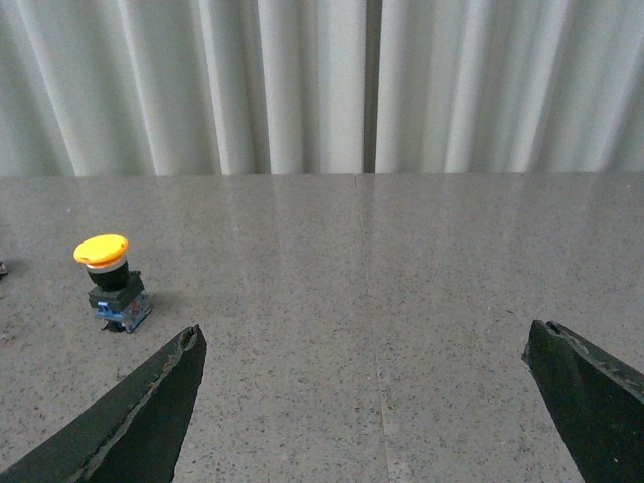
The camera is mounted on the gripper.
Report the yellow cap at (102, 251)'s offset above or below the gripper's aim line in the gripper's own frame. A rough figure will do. 9 cm down
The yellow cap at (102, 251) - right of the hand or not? No
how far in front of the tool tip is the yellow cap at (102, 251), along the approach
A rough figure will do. 19 cm
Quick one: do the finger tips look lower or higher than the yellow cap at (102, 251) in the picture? Lower
